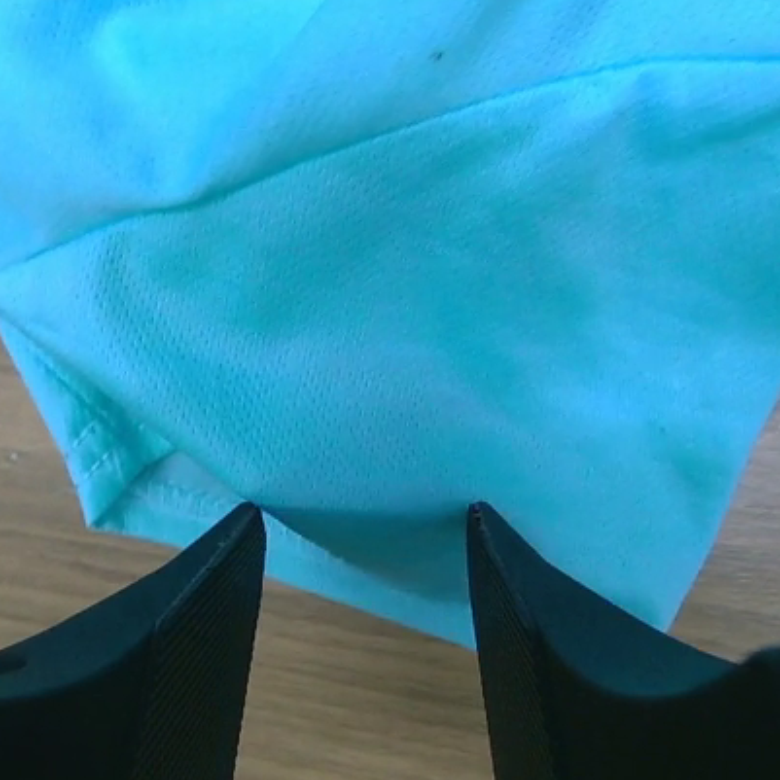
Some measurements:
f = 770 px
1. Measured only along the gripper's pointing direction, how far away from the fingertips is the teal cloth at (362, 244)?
About 1.2 inches
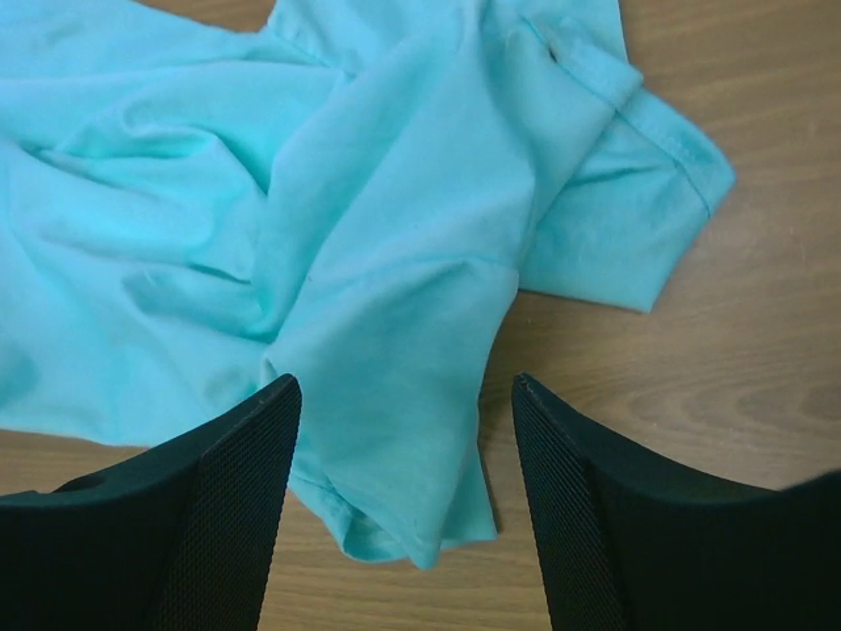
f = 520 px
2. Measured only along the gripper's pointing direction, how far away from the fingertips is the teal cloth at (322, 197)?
About 3.7 inches
